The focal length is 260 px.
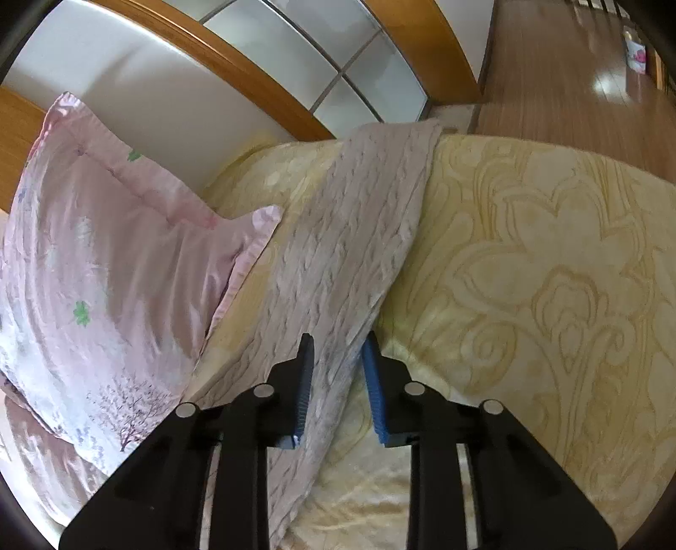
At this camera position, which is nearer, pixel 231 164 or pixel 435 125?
pixel 435 125

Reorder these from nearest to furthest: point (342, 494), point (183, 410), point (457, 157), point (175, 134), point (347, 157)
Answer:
point (183, 410)
point (342, 494)
point (457, 157)
point (347, 157)
point (175, 134)

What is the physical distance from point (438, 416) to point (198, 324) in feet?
0.736

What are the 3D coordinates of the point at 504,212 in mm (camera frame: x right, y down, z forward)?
(82, -31, 107)

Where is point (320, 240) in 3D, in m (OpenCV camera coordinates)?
(-0.011, -0.021, 0.159)

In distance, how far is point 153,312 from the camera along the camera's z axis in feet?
0.621

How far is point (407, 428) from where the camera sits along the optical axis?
65mm

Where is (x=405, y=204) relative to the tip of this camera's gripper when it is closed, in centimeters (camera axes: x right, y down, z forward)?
(3.7, -7.6, 0.9)

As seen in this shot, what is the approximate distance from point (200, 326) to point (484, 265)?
236 millimetres

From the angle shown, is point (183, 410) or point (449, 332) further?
point (449, 332)

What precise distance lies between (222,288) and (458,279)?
0.206 meters

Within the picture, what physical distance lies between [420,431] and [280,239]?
182 millimetres

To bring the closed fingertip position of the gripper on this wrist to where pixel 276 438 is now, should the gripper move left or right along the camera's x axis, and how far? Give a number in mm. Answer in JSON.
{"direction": "left", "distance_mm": 19}

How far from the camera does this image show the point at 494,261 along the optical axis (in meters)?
0.104

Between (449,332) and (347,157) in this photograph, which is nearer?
(449,332)

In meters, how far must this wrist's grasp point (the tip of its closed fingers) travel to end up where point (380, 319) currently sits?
0.025

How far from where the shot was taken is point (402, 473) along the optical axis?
8.9 cm

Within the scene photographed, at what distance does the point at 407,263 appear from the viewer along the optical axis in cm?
13.1

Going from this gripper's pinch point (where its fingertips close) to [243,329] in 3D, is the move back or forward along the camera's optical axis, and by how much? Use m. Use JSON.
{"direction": "forward", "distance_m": 0.069}

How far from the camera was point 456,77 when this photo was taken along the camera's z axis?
79.2 centimetres

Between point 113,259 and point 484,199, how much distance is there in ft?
0.946

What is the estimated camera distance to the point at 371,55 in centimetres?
77.2

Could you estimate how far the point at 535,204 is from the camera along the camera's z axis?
9.7cm

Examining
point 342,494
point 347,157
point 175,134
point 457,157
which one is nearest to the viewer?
point 342,494

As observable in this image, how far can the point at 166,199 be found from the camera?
0.223 m

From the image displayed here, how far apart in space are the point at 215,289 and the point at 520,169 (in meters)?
0.257

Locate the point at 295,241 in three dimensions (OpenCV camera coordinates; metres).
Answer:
(-0.028, -0.022, 0.173)
